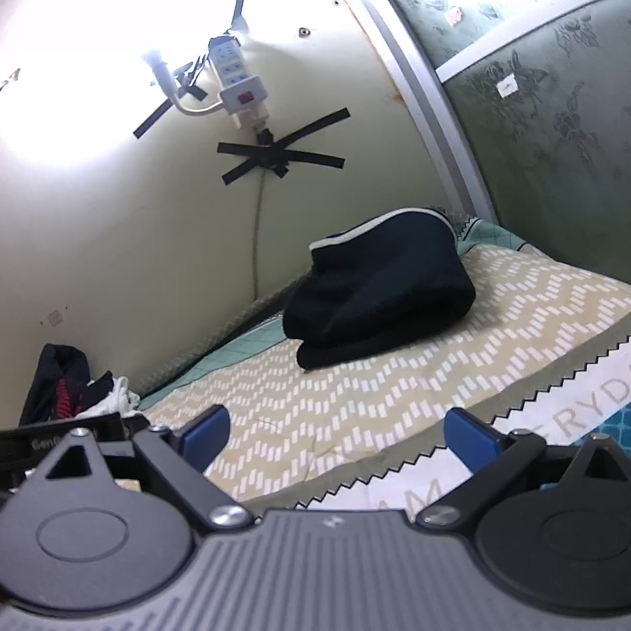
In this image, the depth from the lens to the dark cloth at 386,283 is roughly 340 millimeters.
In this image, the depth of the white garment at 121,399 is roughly 468 millimeters.
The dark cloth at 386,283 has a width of 185 millimeters.
